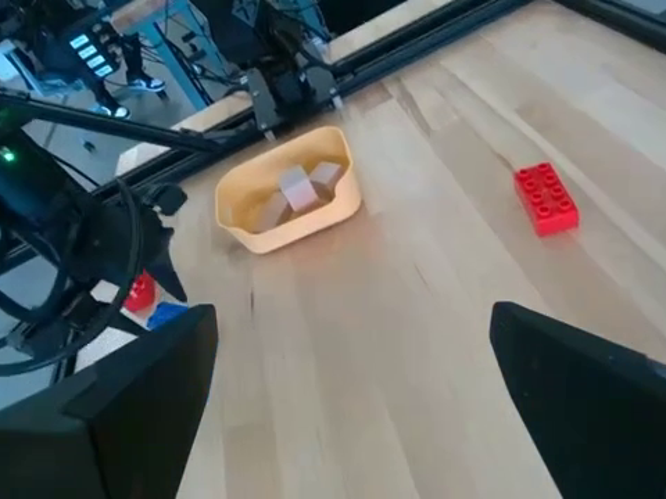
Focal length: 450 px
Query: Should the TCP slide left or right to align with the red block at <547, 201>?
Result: right
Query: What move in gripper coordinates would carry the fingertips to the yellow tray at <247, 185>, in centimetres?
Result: left by 9.4 cm, then down by 6.1 cm, then forward by 41.9 cm
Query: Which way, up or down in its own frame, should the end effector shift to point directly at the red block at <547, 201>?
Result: down
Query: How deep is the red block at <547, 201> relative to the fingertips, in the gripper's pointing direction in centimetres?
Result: 26.4 cm
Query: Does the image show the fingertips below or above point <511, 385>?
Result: above
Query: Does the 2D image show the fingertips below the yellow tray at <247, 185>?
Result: yes
